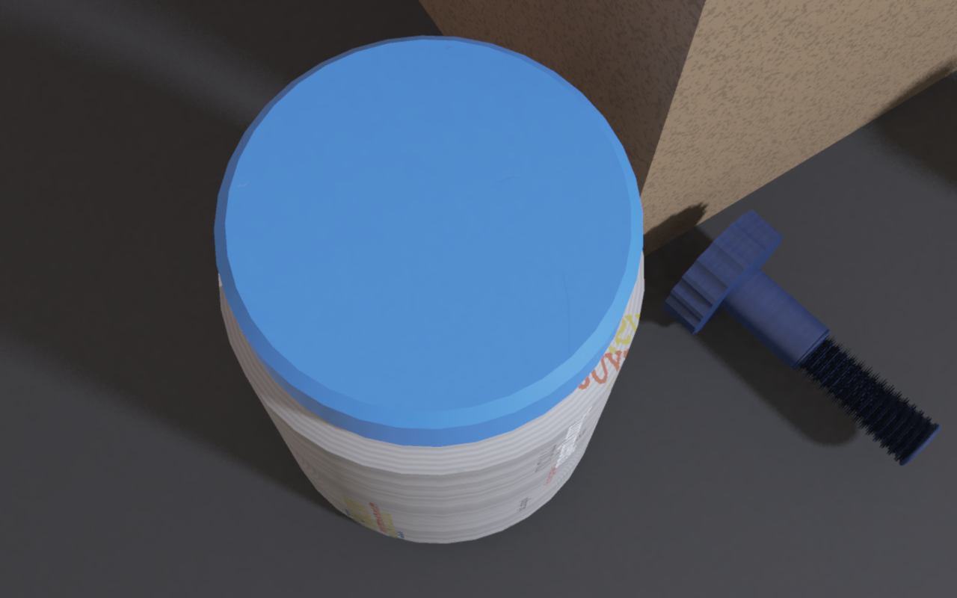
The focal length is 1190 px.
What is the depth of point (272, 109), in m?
0.181
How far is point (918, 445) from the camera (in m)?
0.242
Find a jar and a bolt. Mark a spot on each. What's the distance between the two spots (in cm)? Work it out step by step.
Jar: pixel (431, 279), depth ≈ 17.2 cm
Bolt: pixel (792, 333), depth ≈ 24.9 cm
Gap across the image ≈ 7.3 cm
Depth gap = 24.9 - 17.2 = 7.7 cm
Straight-line distance = √(gap across the image² + depth gap²) = √(7.3² + 7.7²) = 10.6 cm
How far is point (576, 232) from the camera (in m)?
0.175
